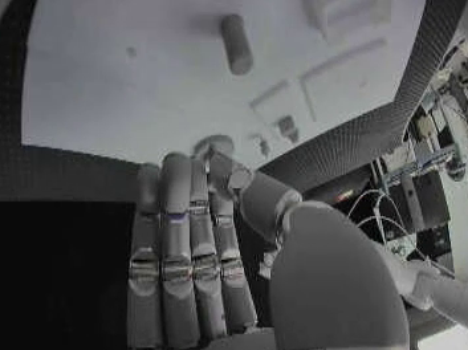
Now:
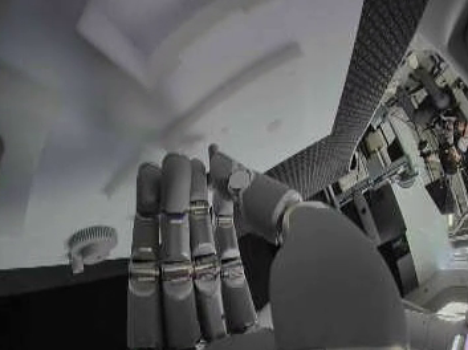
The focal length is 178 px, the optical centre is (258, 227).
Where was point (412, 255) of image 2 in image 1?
[453, 254]
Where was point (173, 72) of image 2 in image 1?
[326, 41]
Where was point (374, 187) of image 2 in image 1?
[422, 172]
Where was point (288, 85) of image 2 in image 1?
[374, 62]
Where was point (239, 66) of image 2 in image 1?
[355, 47]
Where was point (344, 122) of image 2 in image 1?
[402, 95]
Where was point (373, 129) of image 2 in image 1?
[424, 112]
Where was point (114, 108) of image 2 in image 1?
[292, 49]
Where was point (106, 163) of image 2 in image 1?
[266, 83]
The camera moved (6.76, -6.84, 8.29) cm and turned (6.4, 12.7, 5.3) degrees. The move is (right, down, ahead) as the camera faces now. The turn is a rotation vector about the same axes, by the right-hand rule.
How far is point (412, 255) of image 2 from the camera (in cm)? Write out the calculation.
In image 1: (453, 254)
Lens distortion: too large to triangulate
Depth: about 236.0 cm
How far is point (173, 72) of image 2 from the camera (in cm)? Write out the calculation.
In image 1: (326, 41)
Lens distortion: too large to triangulate
Depth: about 7.5 cm
